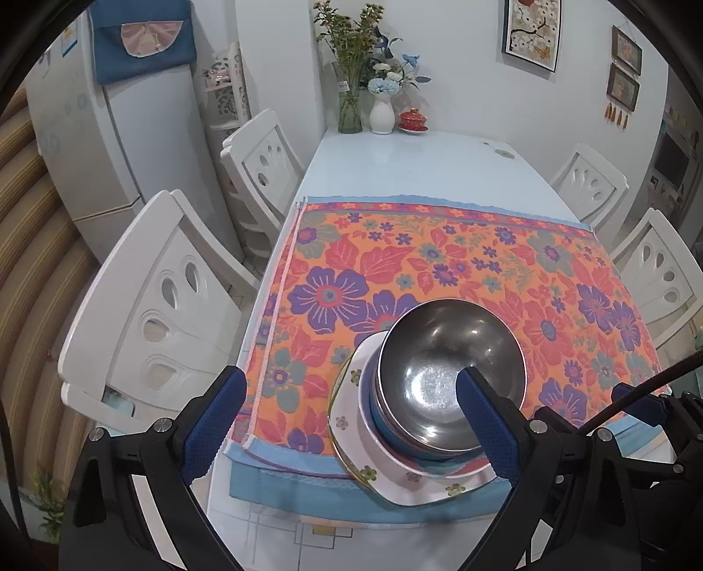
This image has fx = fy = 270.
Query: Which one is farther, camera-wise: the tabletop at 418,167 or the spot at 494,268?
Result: The tabletop at 418,167
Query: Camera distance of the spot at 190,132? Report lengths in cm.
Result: About 82.2 centimetres
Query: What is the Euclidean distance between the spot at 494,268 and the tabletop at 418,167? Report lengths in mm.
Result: About 401 millimetres
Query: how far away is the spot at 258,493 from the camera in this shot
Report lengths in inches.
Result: About 8.5 inches
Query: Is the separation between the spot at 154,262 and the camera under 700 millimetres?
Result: Yes
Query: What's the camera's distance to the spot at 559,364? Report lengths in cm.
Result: About 28.8 centimetres
